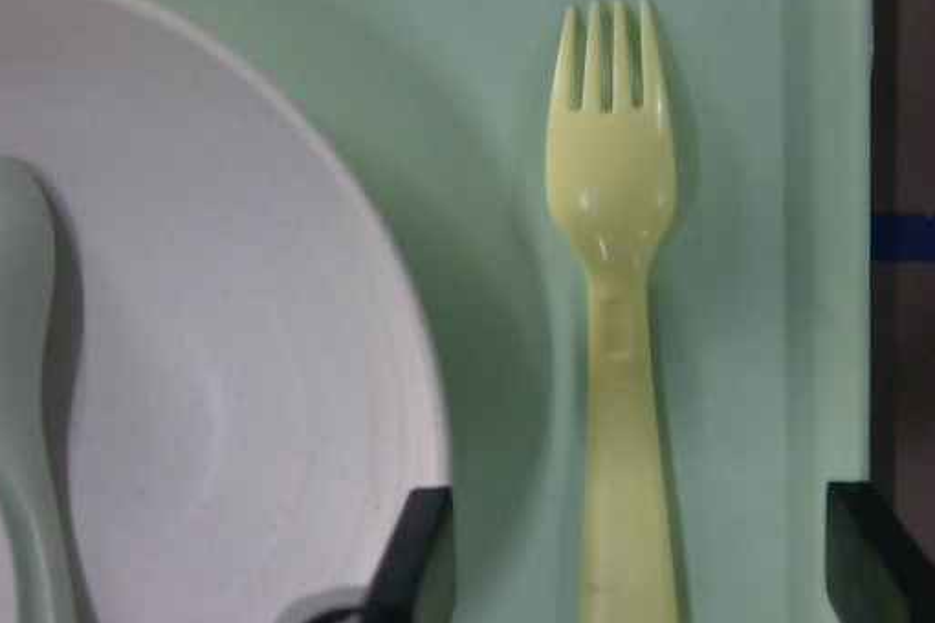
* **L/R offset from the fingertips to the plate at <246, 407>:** left 8.7 cm
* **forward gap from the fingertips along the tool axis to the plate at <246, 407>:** 3.3 cm
